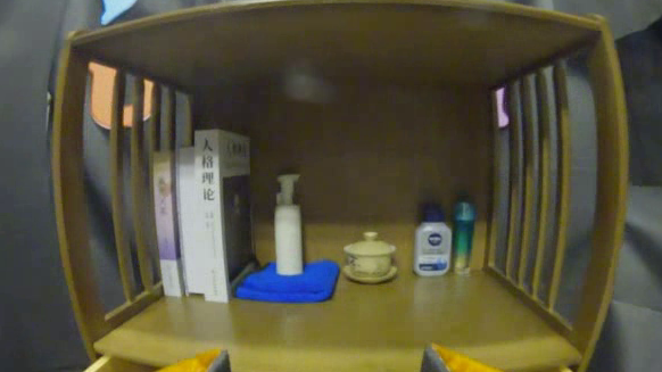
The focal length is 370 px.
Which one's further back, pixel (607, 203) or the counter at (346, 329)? It would be the counter at (346, 329).
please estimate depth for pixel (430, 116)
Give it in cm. It's roughly 61.2 cm from the lens.
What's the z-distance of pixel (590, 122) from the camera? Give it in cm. Depth: 78.5 cm.
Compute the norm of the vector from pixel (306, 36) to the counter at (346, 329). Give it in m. The distance is about 0.381 m.
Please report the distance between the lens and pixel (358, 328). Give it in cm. 40.0 cm or so.
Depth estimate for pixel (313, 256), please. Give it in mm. I'd estimate 640 mm.
